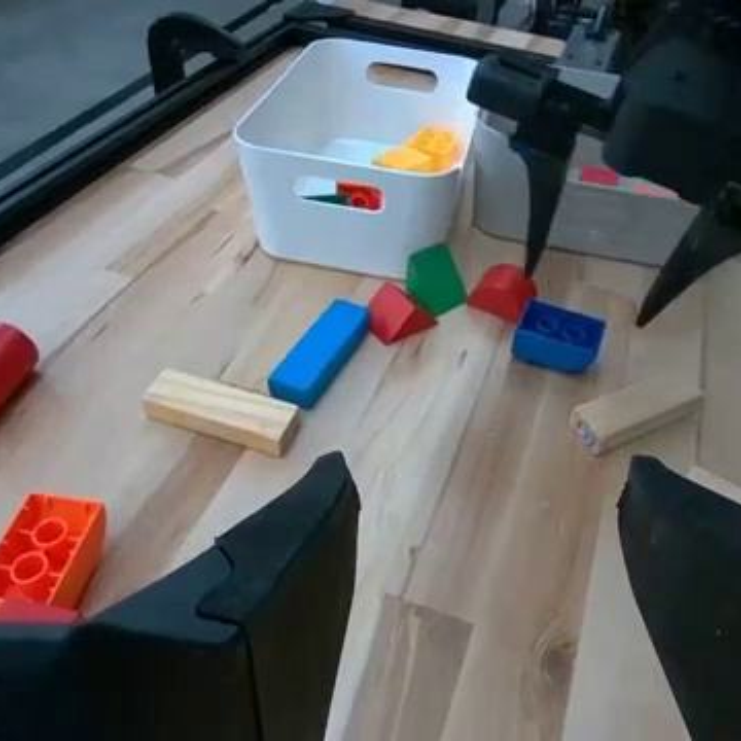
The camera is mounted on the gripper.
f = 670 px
**Question:** Which image half, right or left, should the arm drop a lid in so it is on the other side from the orange block at (x=40, y=565)?
**Answer:** right

**Question:** To correct an aim that landed on the orange block at (x=40, y=565) when the green block at (x=433, y=285) was the target, which way in the image should it move, left or right?
**Answer:** right

